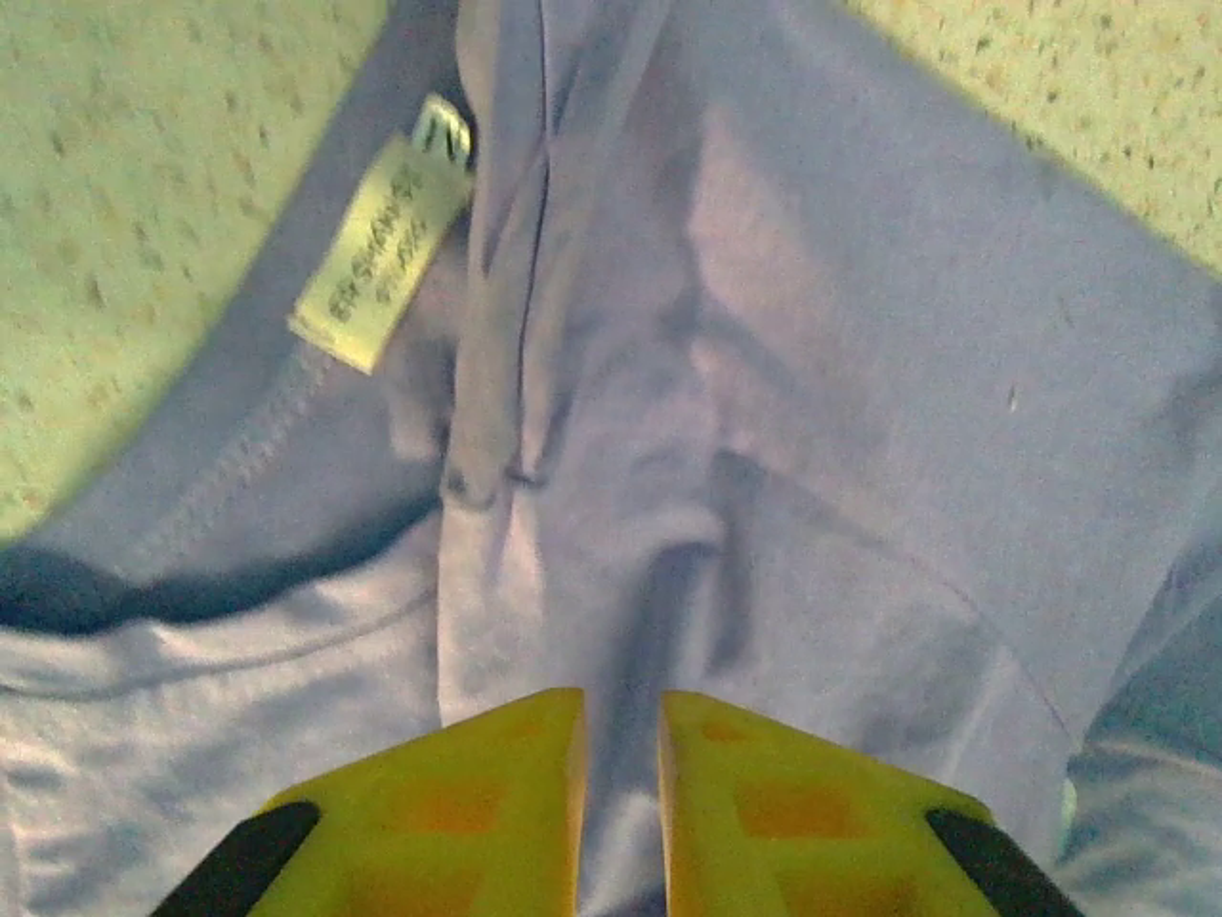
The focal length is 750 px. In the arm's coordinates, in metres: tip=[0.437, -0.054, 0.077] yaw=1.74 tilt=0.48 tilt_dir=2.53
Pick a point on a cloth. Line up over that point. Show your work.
Cloth: at (787, 402)
Going straight down, the gripper lands at: (537, 614)
Offset right in the picture ≈ 0.051 m
Offset up in the picture ≈ 0.038 m
Picture right, in the arm's axes = (cos(yaw), sin(yaw)) = (cos(1.74), sin(1.74)) = (-0.168, 0.986)
Picture up, in the arm's axes = (-sin(yaw), cos(yaw)) = (-0.986, -0.168)
Move = offset right × picture right + offset up × picture up = 0.051 × (-0.168, 0.986) + 0.038 × (-0.986, -0.168) = (-0.046, 0.044) m
Target = tip + move = (0.437, -0.054) + (-0.046, 0.044) = (0.391, -0.010) m
Distance to move = √((-0.046)² + 0.044²) = 0.064 m
Lined up already (within 0.02 m)? 0.064 ≥ 0.02, so no
